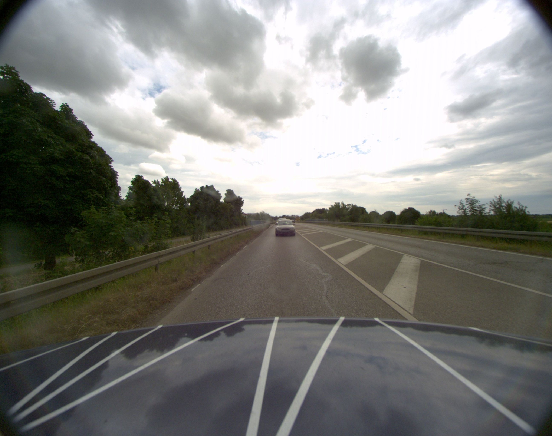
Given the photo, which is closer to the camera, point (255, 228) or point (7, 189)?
point (7, 189)

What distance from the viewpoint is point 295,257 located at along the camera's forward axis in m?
8.09

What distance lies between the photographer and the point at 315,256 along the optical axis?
815 cm

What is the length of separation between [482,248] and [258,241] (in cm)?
1165

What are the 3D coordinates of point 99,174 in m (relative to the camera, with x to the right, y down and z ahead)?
(-7.50, -1.93, 8.20)

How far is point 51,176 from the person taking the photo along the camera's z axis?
6.94 metres

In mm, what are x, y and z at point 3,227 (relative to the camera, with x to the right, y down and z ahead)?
(-9111, 259, 6450)

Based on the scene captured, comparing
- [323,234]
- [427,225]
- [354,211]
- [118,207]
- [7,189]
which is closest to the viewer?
[7,189]

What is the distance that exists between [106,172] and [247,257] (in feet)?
23.5

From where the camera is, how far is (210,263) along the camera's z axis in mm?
6732

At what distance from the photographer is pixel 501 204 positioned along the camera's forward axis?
1174 centimetres

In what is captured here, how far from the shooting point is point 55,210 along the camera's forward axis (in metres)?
7.11

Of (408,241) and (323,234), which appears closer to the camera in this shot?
(408,241)

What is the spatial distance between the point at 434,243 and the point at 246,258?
10.4 meters

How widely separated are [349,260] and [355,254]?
4.09ft

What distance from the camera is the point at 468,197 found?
12649 mm

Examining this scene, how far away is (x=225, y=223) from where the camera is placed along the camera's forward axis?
1276 inches

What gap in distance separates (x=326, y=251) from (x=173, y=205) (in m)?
23.2

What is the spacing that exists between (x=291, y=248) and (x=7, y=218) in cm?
1049

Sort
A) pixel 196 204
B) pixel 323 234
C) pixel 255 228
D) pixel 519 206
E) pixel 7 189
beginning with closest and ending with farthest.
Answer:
pixel 7 189 → pixel 519 206 → pixel 323 234 → pixel 255 228 → pixel 196 204

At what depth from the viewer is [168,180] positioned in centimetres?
2601

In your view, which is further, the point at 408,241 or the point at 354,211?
the point at 354,211

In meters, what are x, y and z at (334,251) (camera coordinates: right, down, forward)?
(2.73, 1.49, 9.15)
